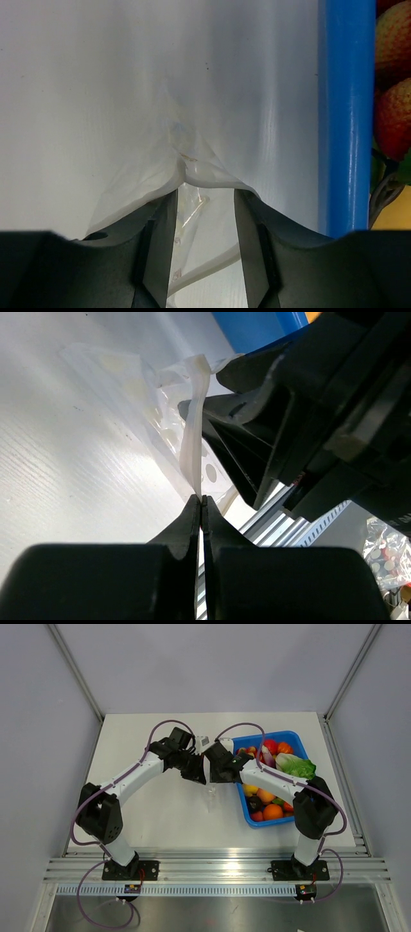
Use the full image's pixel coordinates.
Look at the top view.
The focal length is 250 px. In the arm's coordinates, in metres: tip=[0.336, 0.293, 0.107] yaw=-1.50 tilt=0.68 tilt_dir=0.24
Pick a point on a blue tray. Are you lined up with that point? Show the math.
Blue tray: at (347, 115)
Where the gripper would land, going straight down: (220, 156)
Offset right in the image ≈ 0.063 m
Offset up in the image ≈ 0.044 m
Image right, in the arm's axes = (cos(yaw), sin(yaw)) = (cos(-1.50), sin(-1.50)) = (0.071, -0.997)
Image up, in the arm's axes = (-sin(yaw), cos(yaw)) = (0.997, 0.071)
Move = offset right * image right + offset up * image up = 0.063 * (0.071, -0.997) + 0.044 * (0.997, 0.071) = (0.048, -0.060) m
Target = tip + move = (0.336, 0.293) + (0.048, -0.060) = (0.384, 0.233) m
Length of the move = sqrt(0.048^2 + (-0.060)^2) = 0.077 m
Lined up (within 0.02 m)? 0.077 >= 0.02, so no
